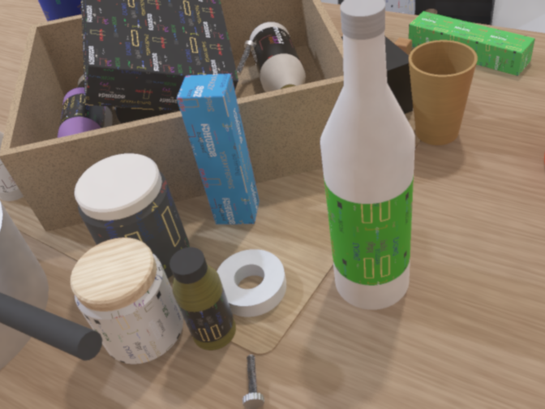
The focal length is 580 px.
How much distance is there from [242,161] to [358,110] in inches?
8.48

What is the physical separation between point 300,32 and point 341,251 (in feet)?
1.622

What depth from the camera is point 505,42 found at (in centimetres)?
80.1

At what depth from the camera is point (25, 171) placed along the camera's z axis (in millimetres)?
648

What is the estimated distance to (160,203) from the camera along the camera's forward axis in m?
0.573

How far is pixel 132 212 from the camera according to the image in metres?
0.555

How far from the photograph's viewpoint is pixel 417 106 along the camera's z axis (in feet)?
2.286

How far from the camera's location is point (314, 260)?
62.2cm

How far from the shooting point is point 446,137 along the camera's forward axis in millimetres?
712

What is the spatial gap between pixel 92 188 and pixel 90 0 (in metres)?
0.247

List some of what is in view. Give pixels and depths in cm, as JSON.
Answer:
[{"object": "bottle", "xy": [202, 299], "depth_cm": 50.8}]

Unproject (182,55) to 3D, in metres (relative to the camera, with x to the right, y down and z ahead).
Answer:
(-0.103, -0.171, 0.675)

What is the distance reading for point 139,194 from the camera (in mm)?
556

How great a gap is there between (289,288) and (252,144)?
0.180 m

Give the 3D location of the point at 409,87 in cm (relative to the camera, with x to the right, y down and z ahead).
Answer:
(17.8, -15.2, 74.8)
